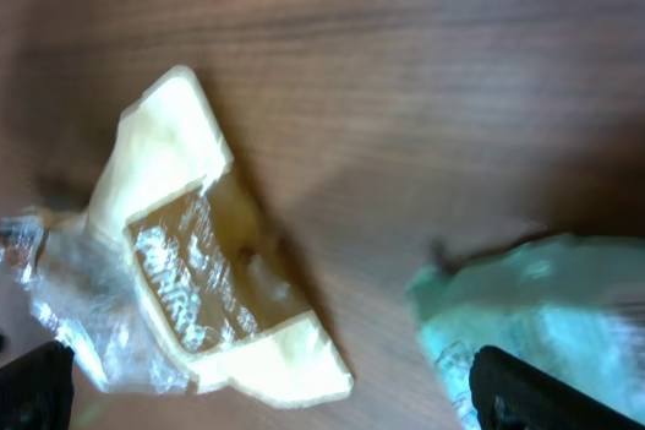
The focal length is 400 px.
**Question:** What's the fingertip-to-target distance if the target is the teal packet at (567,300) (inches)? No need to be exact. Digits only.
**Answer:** 3

